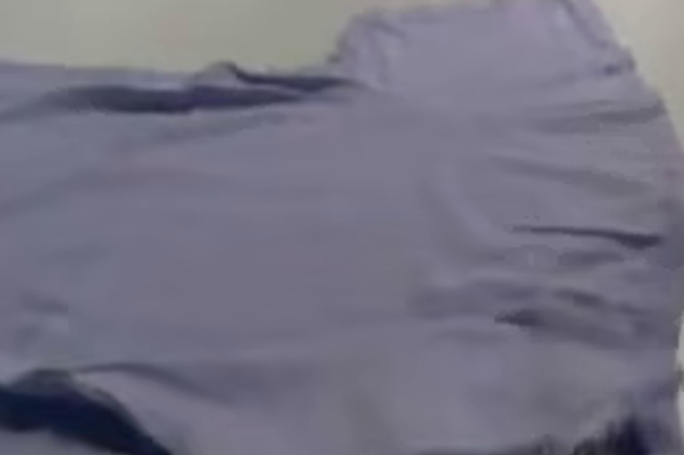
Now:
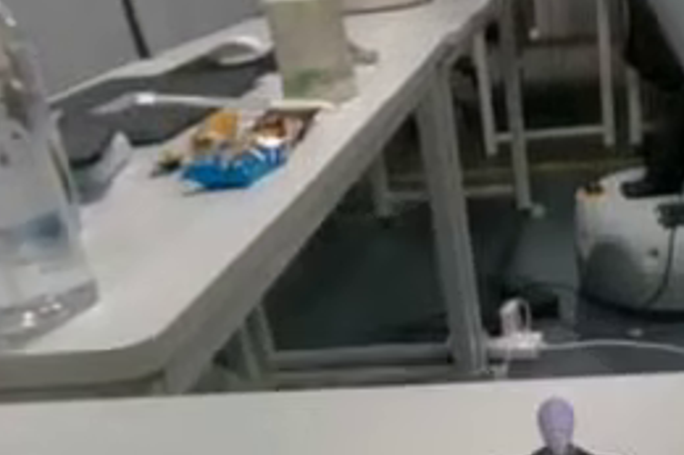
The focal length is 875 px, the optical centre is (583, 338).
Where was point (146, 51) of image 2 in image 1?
out of view
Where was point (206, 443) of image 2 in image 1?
out of view
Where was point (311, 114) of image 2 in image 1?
out of view
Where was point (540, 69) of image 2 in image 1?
out of view
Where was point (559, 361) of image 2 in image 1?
hidden
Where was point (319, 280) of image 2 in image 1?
out of view
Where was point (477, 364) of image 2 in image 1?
hidden
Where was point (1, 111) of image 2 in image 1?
out of view
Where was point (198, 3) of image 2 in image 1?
out of view
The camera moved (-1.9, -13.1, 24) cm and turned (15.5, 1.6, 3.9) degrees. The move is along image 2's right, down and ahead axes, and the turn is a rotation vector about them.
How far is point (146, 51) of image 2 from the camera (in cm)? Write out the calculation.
Match in image 1: out of view, so can't triangulate
Depth by eye ≈ 283.3 cm
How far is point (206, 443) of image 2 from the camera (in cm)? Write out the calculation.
Match in image 1: out of view, so can't triangulate
Depth by eye ≈ 43.5 cm
